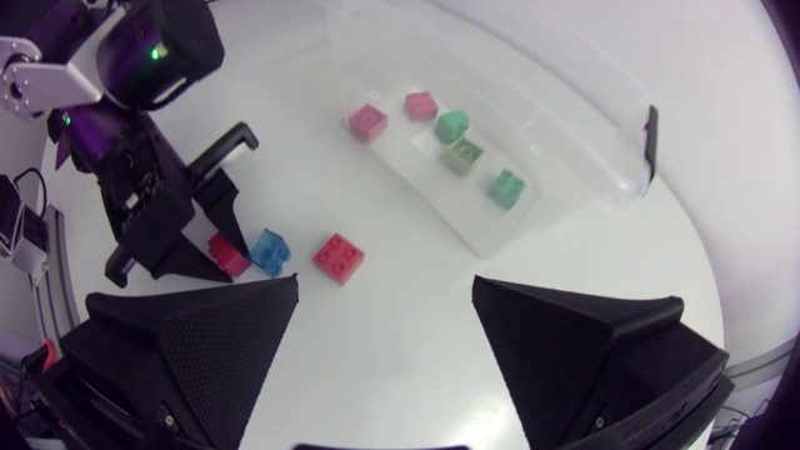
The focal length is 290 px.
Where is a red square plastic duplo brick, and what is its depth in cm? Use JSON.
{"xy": [340, 256], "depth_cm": 23.3}
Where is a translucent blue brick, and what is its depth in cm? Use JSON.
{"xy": [270, 254], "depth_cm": 21.6}
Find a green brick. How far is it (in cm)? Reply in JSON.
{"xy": [506, 189], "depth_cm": 18.0}
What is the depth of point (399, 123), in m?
0.237
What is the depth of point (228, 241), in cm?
21.6
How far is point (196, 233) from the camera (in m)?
0.245
